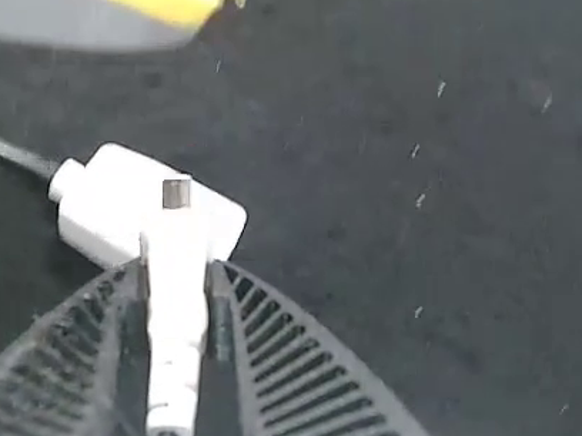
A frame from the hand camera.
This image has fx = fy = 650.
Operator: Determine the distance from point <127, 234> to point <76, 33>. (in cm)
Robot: About 9.1 cm.
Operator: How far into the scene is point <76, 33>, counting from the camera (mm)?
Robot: About 92 mm.
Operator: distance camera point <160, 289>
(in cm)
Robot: About 11.1 cm.
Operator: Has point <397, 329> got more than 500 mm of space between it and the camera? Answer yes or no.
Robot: No.
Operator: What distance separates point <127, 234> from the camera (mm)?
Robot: About 176 mm.
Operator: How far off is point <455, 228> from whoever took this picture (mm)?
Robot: About 246 mm.
